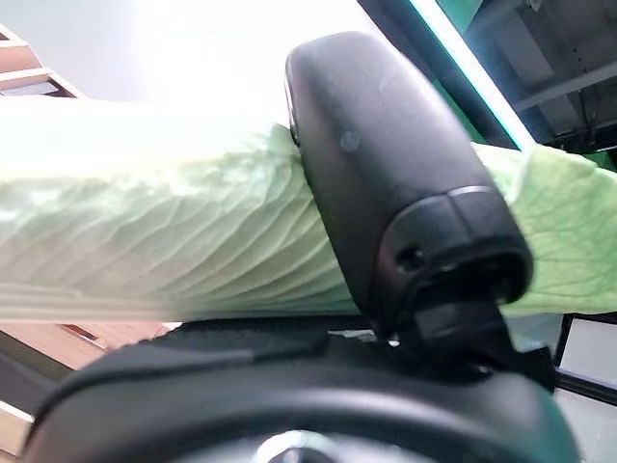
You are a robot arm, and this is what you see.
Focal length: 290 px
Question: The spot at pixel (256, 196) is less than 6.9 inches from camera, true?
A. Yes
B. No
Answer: A

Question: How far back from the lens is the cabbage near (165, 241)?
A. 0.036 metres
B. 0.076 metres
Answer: B

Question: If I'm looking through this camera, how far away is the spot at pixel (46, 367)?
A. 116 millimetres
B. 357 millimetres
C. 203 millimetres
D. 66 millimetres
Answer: B

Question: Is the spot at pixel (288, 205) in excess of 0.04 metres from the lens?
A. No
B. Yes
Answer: B

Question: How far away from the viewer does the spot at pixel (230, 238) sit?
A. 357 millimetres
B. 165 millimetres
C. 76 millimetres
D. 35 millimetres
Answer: C

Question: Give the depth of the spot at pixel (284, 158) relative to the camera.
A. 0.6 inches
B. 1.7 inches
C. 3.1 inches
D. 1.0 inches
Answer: C

